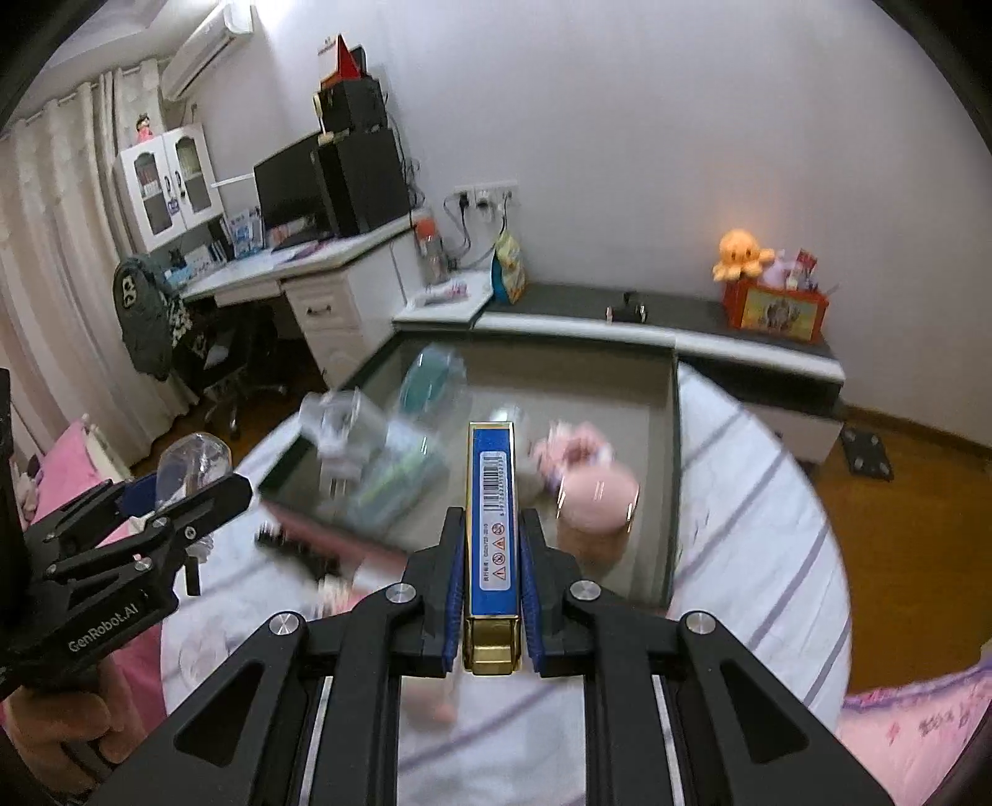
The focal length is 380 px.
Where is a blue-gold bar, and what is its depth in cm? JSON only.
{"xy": [490, 639], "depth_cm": 9.0}
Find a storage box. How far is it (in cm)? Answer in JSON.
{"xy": [752, 306], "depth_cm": 90.2}
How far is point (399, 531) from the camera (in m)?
0.266
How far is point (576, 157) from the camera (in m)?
1.005
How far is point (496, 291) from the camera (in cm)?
125.7
